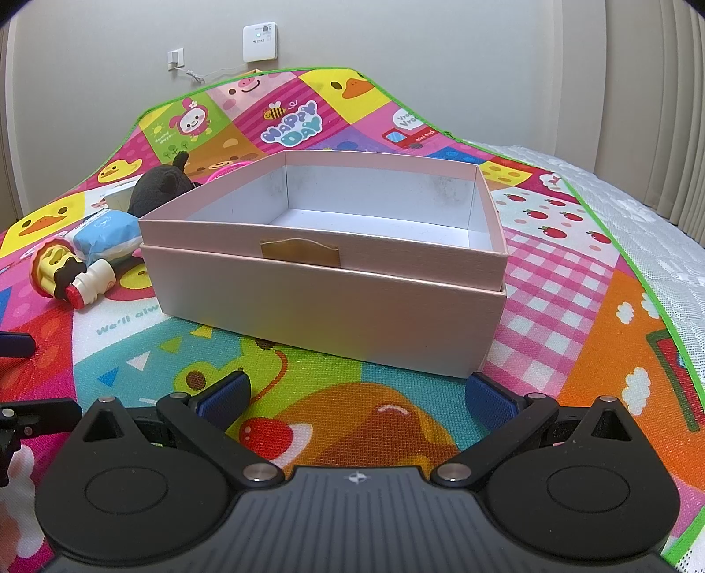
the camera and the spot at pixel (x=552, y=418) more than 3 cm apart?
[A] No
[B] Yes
B
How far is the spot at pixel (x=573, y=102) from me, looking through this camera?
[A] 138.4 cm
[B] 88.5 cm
B
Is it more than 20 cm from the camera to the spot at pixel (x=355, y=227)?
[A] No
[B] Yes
B
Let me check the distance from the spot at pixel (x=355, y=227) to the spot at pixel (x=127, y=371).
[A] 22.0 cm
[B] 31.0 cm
A
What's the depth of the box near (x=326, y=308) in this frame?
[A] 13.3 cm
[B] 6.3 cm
A
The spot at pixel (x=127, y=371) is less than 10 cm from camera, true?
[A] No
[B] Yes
A
